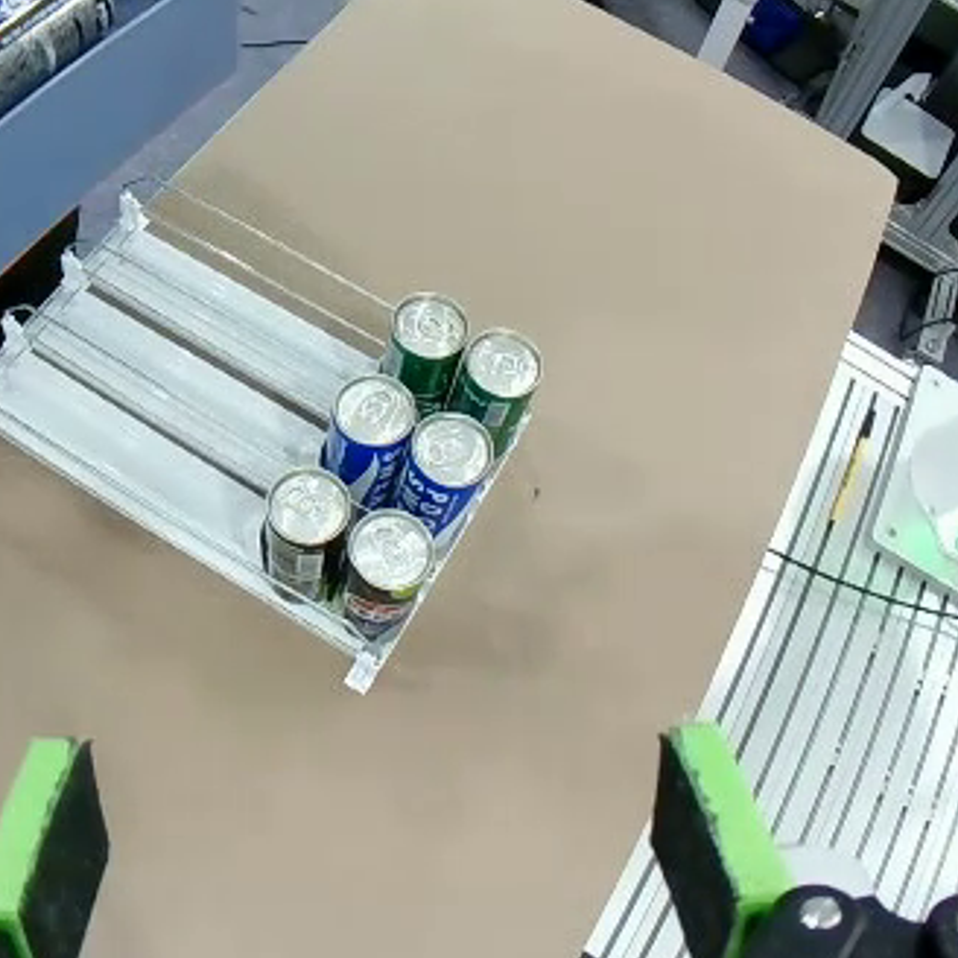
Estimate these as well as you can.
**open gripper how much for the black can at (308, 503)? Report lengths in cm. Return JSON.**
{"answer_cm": 4.9}

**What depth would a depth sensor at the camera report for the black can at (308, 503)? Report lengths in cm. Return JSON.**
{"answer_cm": 63.3}

